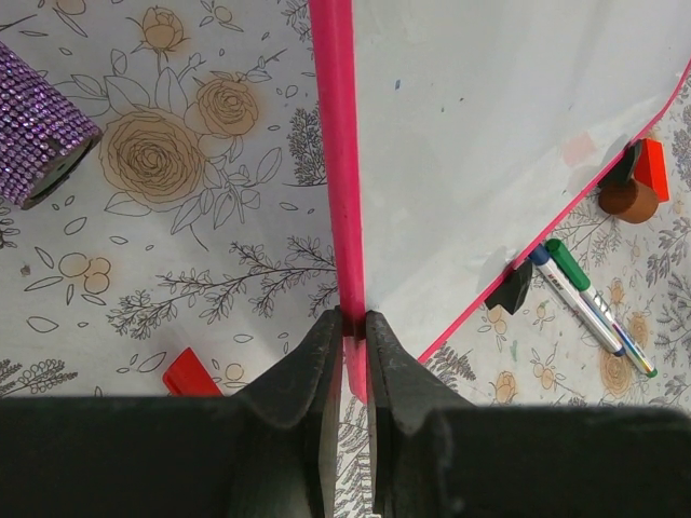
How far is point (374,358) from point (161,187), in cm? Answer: Approximately 12.8 centimetres.
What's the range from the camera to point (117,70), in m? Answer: Depth: 0.186 metres.
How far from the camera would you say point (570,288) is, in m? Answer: About 0.297 metres from the camera.
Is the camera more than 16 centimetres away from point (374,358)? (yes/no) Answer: No
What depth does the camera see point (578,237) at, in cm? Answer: Roughly 32.4 centimetres.
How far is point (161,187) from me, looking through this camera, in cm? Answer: About 18.8 centimetres.
